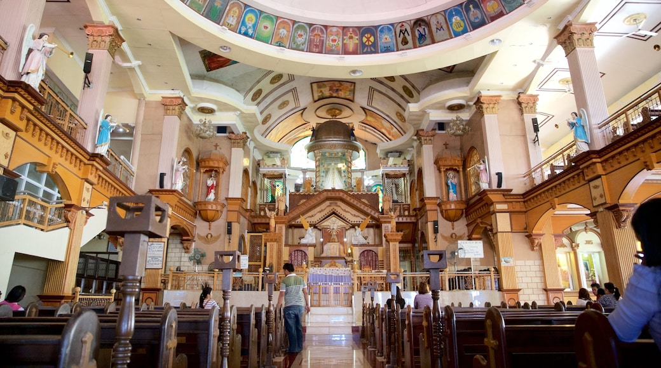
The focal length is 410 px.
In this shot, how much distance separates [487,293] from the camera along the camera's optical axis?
12.5 metres

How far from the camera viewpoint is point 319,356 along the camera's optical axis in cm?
700

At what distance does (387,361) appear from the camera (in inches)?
245

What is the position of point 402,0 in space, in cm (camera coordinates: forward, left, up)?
(1455, -254, 653)

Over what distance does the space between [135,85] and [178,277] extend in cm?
685

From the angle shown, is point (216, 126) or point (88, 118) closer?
point (88, 118)

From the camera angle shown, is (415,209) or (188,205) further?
(415,209)

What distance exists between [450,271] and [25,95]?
13043 millimetres

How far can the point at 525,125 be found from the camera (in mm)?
14742

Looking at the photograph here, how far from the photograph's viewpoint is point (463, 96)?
51.4ft

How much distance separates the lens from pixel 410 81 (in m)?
17.7

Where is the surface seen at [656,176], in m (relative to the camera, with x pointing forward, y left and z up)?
(11.16, -8.88, 0.22)

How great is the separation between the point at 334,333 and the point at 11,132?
25.0ft

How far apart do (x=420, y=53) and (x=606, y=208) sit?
7.68m

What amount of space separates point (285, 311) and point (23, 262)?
26.1ft

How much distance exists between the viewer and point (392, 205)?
67.8 ft

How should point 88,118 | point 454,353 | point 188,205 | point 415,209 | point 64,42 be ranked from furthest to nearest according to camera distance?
point 415,209
point 188,205
point 64,42
point 88,118
point 454,353

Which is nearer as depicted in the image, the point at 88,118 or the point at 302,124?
the point at 88,118

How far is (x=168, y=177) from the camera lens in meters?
14.4

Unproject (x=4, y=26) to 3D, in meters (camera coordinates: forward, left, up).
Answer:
(7.37, 5.87, 2.84)

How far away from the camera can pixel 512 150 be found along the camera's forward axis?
14.6 m

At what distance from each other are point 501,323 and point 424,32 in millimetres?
13240

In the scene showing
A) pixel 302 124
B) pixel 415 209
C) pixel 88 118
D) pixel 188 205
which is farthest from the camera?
pixel 302 124
